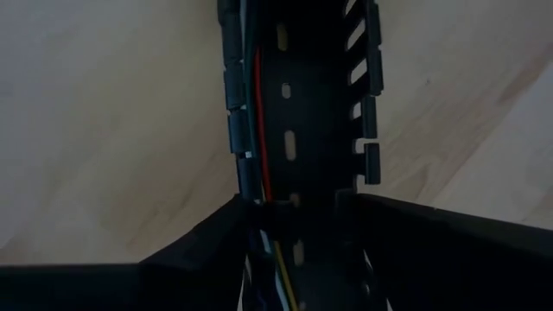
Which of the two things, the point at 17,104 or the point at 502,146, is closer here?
the point at 17,104

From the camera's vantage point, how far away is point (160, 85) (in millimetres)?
121

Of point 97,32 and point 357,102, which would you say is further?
point 97,32

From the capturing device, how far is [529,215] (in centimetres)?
13.6

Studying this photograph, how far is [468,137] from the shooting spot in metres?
0.134

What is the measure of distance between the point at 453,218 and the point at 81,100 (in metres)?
0.141

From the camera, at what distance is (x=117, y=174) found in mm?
118

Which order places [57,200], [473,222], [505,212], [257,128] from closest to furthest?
[473,222], [257,128], [57,200], [505,212]

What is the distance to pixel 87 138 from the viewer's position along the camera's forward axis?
0.117 meters

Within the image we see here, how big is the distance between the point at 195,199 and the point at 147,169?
2.4 cm

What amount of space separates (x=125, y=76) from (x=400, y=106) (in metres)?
0.124

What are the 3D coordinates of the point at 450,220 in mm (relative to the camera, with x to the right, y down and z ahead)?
(41, 15, 66)

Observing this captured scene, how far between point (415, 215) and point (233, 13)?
0.077m

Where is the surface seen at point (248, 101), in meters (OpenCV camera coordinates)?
(-0.009, -0.017, 0.084)

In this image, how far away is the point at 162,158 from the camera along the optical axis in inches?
4.71

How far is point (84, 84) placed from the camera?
0.118 m

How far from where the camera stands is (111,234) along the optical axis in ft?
0.381

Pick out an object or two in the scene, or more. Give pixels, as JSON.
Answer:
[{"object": "cables", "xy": [262, 155]}]
